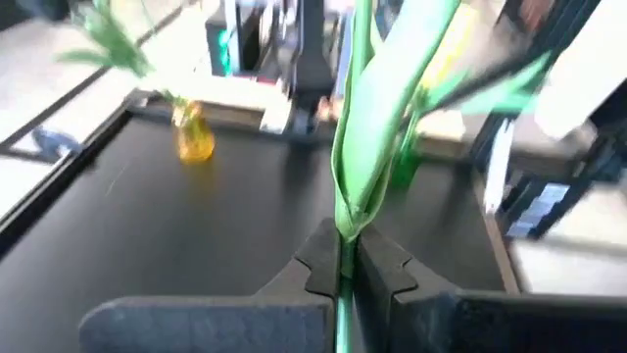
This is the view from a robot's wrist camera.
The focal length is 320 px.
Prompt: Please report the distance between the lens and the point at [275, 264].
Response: 0.451 meters

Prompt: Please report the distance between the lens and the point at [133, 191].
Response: 0.521 meters

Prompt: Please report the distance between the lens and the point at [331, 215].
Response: 0.521 meters

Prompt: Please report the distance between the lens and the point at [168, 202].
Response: 0.511 meters

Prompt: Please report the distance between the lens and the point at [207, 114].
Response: 0.667 meters

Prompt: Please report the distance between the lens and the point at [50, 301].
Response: 0.390 meters

